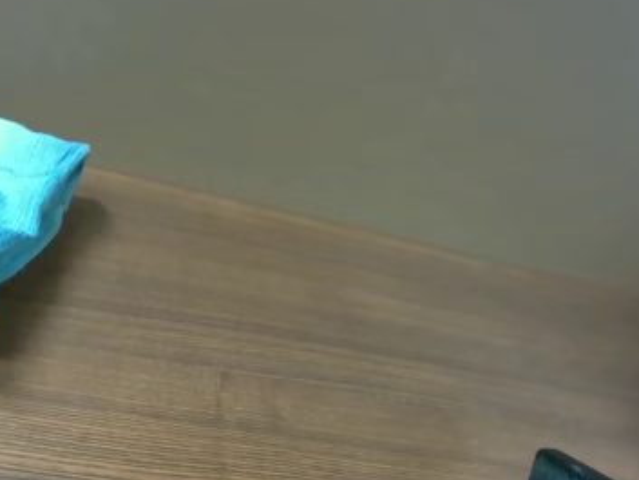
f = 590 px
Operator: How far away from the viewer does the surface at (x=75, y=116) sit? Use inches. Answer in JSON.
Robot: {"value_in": 21.7}
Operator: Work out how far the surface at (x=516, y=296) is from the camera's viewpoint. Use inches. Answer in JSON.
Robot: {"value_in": 26.1}
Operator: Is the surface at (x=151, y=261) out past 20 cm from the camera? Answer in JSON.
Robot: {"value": true}
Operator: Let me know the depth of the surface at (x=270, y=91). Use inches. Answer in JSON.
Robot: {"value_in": 22.6}
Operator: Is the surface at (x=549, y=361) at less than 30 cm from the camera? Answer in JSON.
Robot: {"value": false}
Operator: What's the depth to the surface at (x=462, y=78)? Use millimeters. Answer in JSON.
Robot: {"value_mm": 604}
